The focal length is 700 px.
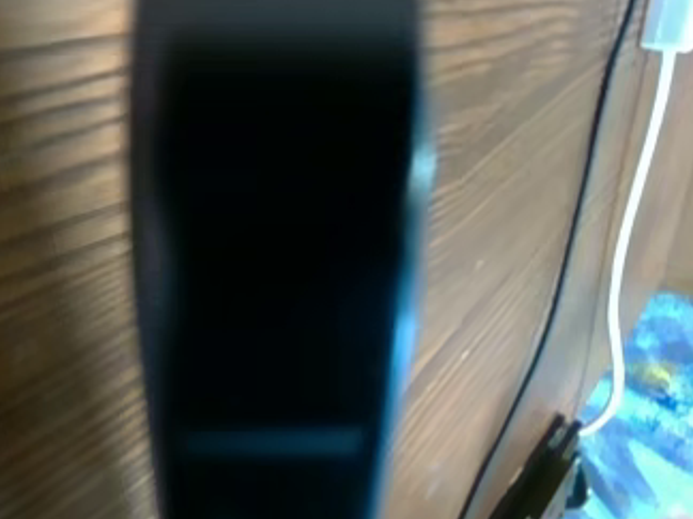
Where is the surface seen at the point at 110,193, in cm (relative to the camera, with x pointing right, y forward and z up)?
(-4.5, 12.9, 1.3)

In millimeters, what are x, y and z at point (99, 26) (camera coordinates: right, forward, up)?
(-43, 118, 40)

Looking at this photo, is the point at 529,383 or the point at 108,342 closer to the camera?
the point at 108,342

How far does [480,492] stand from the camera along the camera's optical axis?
0.43 m

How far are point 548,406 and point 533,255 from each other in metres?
0.19

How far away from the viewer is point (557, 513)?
1.683 feet

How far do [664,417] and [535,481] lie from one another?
529 mm

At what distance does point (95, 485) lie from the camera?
143mm

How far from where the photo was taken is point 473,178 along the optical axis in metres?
0.28

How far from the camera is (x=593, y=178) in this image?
0.45 m

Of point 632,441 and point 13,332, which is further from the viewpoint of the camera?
point 632,441

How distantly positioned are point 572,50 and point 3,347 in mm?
305

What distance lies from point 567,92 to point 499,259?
90 millimetres

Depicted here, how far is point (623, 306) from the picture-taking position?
0.68m

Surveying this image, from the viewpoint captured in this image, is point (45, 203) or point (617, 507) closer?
point (45, 203)

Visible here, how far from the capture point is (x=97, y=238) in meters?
0.13

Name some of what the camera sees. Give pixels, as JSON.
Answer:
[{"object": "dark blurred bar", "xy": [279, 259]}]

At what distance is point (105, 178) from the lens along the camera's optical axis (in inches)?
5.00
